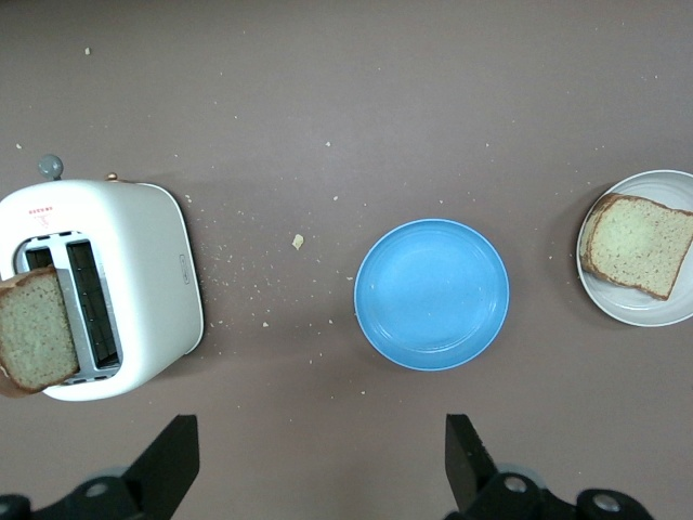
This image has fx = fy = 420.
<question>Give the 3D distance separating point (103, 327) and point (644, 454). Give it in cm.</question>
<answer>71.1 cm</answer>
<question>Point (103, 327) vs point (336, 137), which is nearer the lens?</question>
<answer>Point (103, 327)</answer>
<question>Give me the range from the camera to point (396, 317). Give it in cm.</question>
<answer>55.9 cm</answer>
